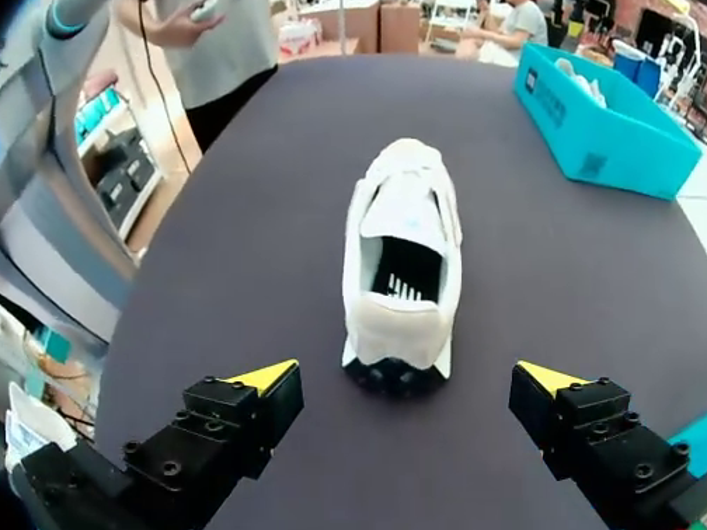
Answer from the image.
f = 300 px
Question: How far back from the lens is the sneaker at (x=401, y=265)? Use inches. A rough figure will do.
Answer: Approx. 9 inches

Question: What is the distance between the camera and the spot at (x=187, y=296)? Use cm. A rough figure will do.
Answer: Approx. 32 centimeters

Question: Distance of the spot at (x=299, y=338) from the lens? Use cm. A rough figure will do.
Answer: Approx. 28 centimeters

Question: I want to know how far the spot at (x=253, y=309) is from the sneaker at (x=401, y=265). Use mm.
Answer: Approx. 167 millimeters

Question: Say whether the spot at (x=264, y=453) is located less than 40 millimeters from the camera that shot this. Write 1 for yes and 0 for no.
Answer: 0

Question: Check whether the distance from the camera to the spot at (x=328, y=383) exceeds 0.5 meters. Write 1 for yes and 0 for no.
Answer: 0

